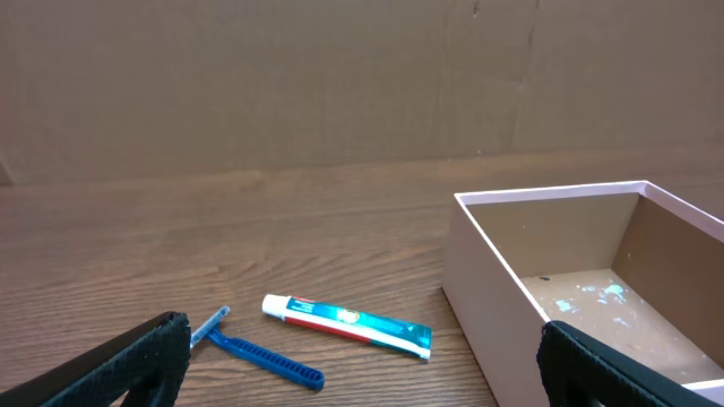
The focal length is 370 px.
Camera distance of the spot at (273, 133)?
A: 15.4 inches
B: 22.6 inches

B: 22.6 inches

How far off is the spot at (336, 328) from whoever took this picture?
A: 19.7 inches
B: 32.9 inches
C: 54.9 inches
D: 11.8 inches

D: 11.8 inches

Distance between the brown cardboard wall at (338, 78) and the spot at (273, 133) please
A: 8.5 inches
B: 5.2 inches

B: 5.2 inches

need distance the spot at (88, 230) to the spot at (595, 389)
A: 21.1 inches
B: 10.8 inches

A: 21.1 inches

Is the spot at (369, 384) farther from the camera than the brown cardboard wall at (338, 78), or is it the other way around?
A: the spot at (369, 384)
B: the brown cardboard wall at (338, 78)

B: the brown cardboard wall at (338, 78)

